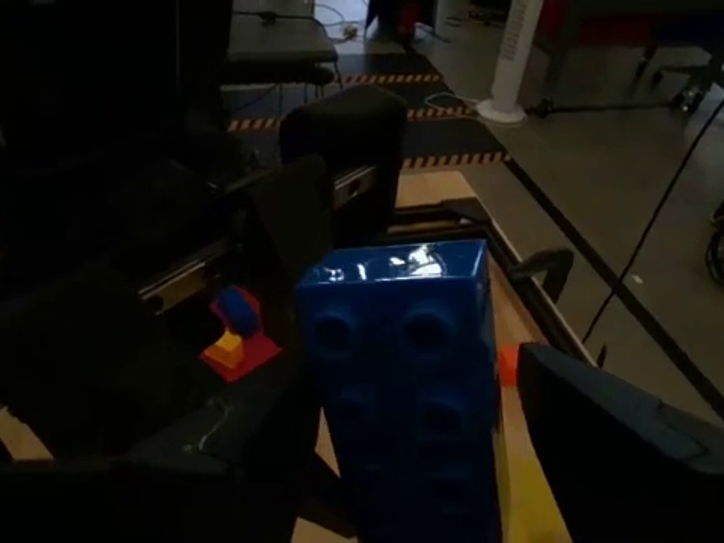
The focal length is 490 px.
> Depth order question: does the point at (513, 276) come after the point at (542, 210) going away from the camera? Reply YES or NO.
NO.
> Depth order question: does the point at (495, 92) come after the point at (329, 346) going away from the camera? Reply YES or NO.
YES.
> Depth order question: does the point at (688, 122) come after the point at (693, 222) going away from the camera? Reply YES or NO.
YES.
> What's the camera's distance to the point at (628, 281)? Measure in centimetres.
196
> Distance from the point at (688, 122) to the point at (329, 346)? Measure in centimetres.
381
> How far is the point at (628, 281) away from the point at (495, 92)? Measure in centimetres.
144
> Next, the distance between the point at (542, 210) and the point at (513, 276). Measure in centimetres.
176
